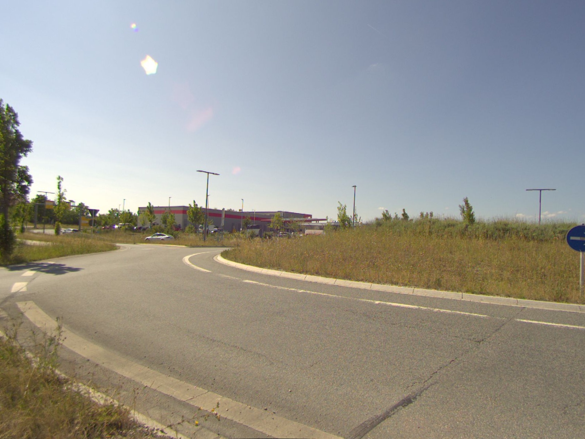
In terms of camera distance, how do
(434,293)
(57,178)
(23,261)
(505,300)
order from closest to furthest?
(505,300)
(434,293)
(23,261)
(57,178)

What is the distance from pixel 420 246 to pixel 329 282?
4949 mm

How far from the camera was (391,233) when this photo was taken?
14.9 metres

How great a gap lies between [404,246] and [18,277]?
39.0ft

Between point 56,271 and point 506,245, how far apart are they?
1438 cm

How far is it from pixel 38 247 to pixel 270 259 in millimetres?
12481

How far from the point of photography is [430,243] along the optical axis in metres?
12.8

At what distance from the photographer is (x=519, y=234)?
44.2 ft

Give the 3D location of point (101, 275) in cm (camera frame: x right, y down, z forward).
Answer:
(-505, 141, 924)

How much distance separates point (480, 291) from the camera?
806 centimetres

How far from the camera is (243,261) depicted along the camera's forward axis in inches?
513

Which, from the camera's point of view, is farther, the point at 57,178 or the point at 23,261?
the point at 57,178

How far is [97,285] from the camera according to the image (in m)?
7.83

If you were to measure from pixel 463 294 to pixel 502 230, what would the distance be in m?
8.02

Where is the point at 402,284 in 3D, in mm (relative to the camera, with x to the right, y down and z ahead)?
(2593, 1464, 8632)

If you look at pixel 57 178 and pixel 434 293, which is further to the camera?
pixel 57 178

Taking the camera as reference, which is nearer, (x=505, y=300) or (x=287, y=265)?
(x=505, y=300)

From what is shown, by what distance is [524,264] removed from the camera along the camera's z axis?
10.5 m

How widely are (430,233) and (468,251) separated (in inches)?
111

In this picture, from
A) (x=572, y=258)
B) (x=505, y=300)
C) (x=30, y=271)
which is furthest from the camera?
(x=572, y=258)

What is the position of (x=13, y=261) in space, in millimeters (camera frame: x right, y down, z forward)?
(-9847, 1417, 12208)

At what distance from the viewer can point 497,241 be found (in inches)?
511

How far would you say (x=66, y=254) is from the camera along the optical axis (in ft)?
50.5
